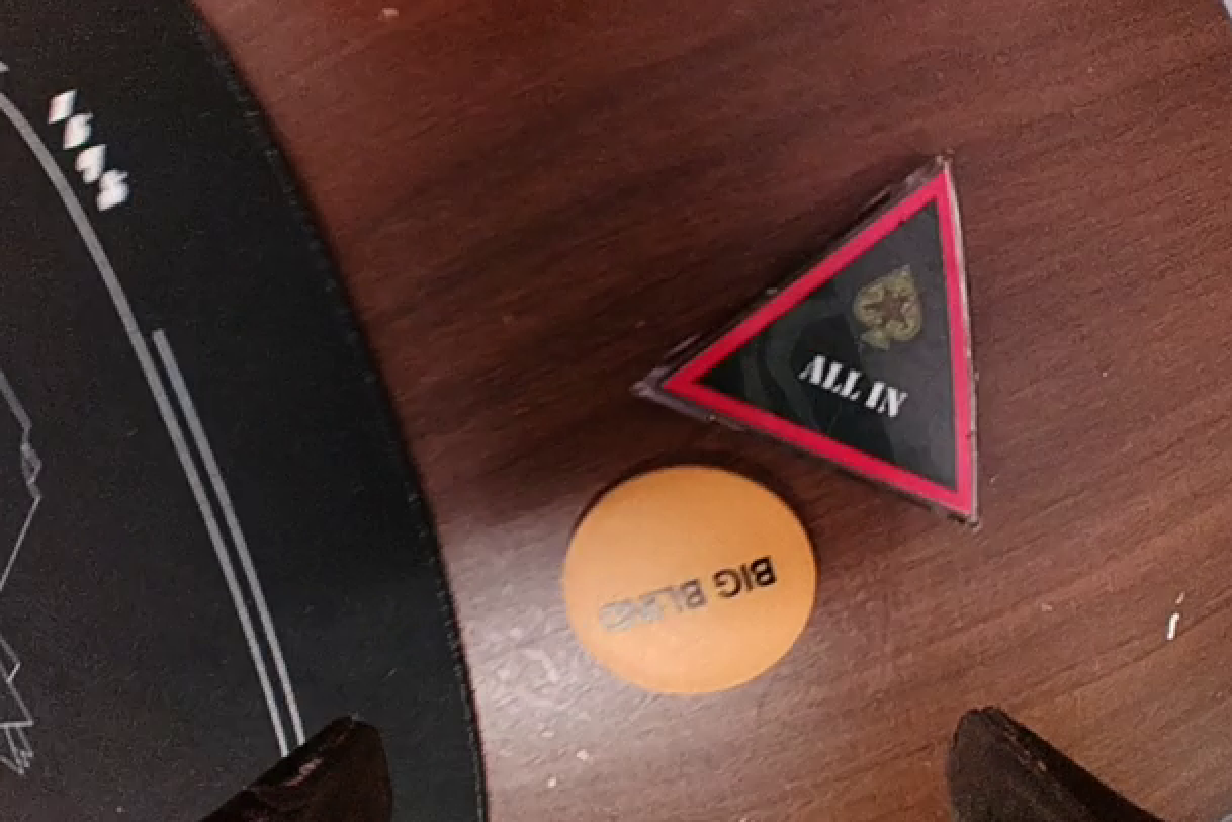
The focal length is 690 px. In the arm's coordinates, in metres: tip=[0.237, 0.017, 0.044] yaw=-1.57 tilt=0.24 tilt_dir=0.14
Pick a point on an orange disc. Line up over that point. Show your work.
Orange disc: at (690, 578)
Going straight down, the gripper lands at: (672, 644)
Error right in the picture: about 0.003 m
Error up in the picture: about 0.014 m
Picture right, in the arm's axes = (cos(yaw), sin(yaw)) = (cos(-1.57), sin(-1.57)) = (0.001, -1.000)
Picture up, in the arm's axes = (-sin(yaw), cos(yaw)) = (1.000, 0.001)
Move = error right * picture right + error up * picture up = 0.003 * (0.001, -1.000) + 0.014 * (1.000, 0.001) = (0.014, -0.003) m
New position = tip + move = (0.237, 0.017) + (0.014, -0.003) = (0.251, 0.014) m
Length of the move = sqrt(0.014^2 + (-0.003)^2) = 0.014 m
Lined up to begin with (within 0.02 m)? 0.014 < 0.02, so yes
